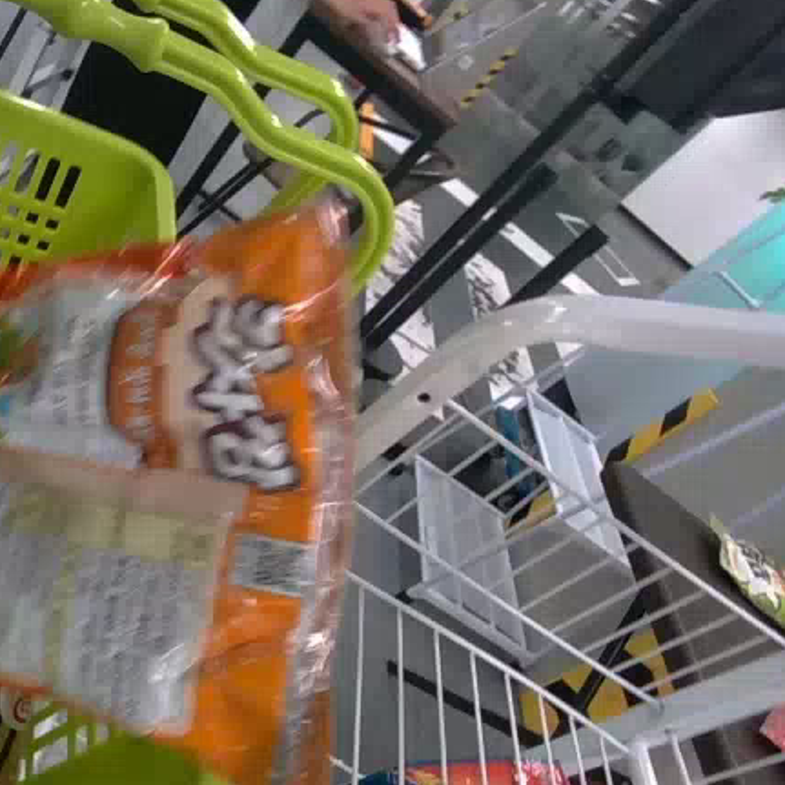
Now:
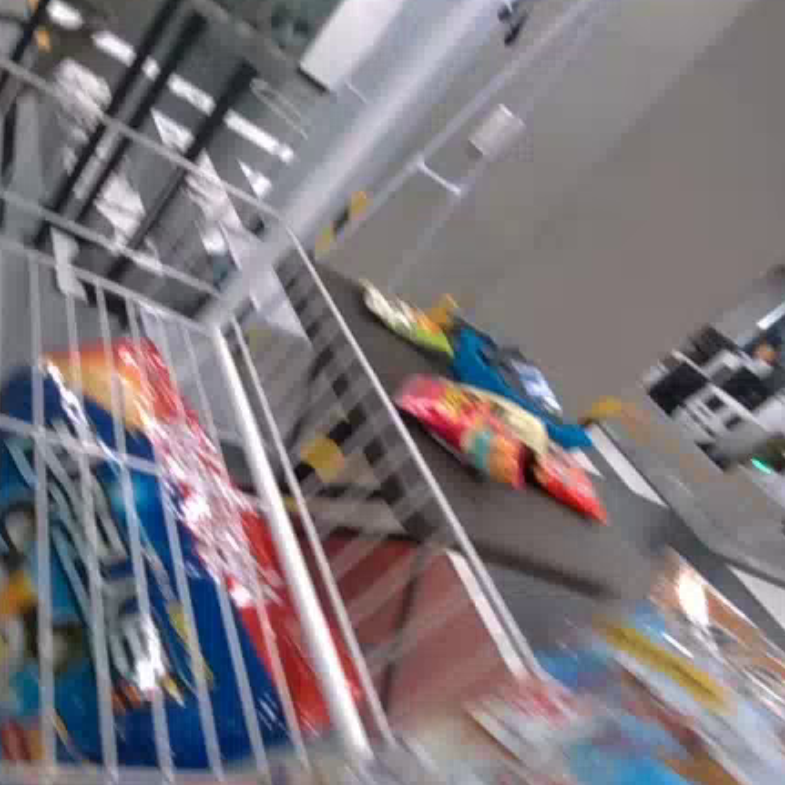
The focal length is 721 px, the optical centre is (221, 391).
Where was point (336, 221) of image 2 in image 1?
[667, 416]
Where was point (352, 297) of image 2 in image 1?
[699, 545]
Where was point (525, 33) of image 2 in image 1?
out of view
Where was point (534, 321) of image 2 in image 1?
out of view
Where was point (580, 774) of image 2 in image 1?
out of view
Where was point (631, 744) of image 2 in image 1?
out of view
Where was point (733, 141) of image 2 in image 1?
out of view
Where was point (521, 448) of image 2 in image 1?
out of view
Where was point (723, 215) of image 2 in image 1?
out of view
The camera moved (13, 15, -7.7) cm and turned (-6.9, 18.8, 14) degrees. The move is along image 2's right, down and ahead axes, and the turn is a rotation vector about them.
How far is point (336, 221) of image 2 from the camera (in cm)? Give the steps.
In image 1: (667, 416)
Lens distortion: small
With the camera's turn undone = (667, 416) rotated by (6.9, -18.8, -14) degrees = (375, 262)
Shift in y = 262 - 221 = 41 px
Pixels from centre = 262 - 391 = -129 px
Depth = (focal length * move down - pixels from centre * move ahead) / shift = (721 * 15 - (-129) * (-7.7)) / 41 = (10815 - 993.3) / 41 = 9821.7 / 41 = 239.6 cm
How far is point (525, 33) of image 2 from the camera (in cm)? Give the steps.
In image 1: out of view, so can't triangulate
Depth ≈ 181.8 cm
